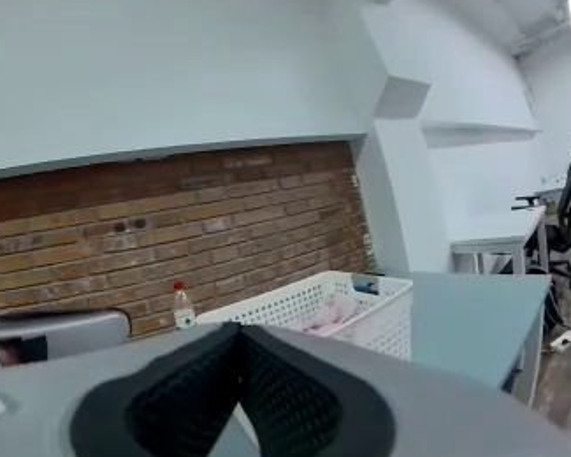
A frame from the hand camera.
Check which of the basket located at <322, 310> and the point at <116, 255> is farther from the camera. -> the point at <116, 255>
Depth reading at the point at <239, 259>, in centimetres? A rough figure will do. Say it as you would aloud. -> one hundred two centimetres
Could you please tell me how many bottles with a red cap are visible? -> There is one bottle with a red cap.
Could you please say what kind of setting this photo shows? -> An indoor room with tables, like an office or workspace
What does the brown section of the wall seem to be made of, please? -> Brick
